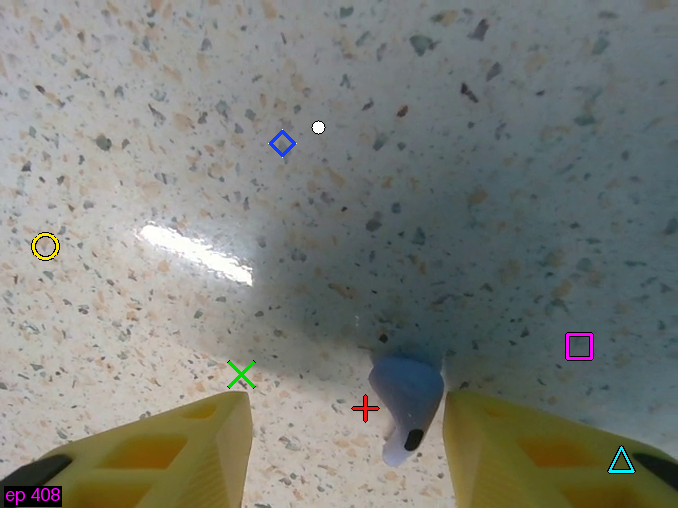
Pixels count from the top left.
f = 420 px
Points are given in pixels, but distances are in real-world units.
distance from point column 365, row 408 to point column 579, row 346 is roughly 5.1 cm
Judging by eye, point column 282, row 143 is 8.4 cm from the camera.
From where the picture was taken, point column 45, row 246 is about 10.5 cm away.
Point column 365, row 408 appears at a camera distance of 10.3 cm.
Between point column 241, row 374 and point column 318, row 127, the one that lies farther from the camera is point column 241, row 374.
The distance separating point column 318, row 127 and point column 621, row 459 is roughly 7.5 cm.
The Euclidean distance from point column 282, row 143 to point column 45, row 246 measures 7.0 cm.
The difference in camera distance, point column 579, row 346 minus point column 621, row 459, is 2.7 cm.
